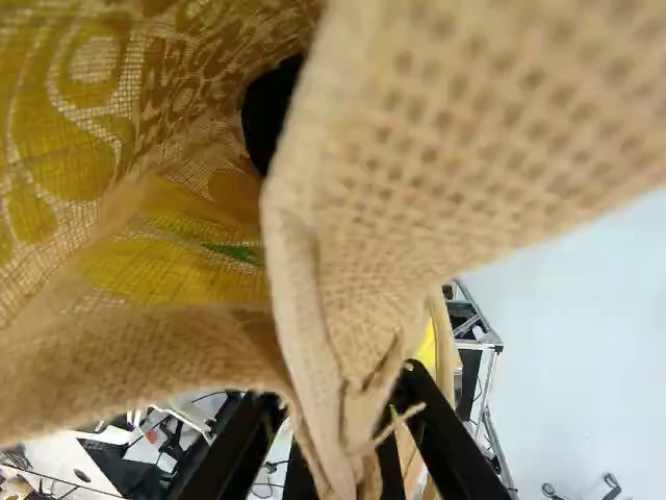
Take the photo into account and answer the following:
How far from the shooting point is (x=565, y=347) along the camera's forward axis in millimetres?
1199

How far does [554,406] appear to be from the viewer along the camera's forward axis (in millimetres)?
1323

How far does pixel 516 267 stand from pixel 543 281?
14.2 centimetres

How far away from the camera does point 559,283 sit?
1.097 metres

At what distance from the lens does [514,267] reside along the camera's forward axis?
1099 millimetres

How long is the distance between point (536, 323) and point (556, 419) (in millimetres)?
644

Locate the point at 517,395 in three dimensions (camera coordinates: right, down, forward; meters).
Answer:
(0.947, 0.717, 1.338)

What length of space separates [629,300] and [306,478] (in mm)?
1609

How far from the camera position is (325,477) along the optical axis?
77 mm

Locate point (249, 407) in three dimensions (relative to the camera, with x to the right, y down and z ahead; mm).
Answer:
(-39, 62, 107)

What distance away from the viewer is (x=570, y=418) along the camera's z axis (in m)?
1.329

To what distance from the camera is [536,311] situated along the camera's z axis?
116.3cm

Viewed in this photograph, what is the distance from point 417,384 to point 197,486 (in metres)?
0.091

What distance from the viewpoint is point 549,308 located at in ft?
3.759

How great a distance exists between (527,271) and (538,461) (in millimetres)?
1267

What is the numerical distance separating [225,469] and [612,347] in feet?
5.686

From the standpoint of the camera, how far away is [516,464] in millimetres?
1500

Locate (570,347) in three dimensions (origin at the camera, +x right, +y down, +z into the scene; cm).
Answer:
(110.6, 41.2, 119.4)
